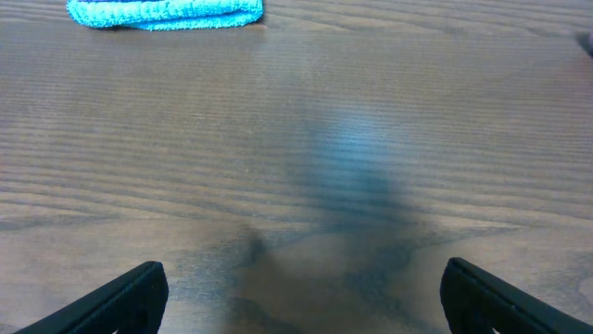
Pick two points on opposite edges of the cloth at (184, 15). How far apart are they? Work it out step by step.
Physical size ≈ 15.9 cm
Edges: (70, 15), (261, 15)
Apparent size = 261 − 70 = 191 px
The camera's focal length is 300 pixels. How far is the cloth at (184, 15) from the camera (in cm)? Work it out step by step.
Distance from the camera = focal length × physical size / apparent size = 300 × 15.9 / 191 = 25.0 cm
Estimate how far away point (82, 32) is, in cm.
26.4
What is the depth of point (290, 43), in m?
0.261
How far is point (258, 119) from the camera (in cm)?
22.1
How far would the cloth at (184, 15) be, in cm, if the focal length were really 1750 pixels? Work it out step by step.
Distance from the camera = focal length × physical size / apparent size = 1750 × 15.9 / 191 = 145.7 cm
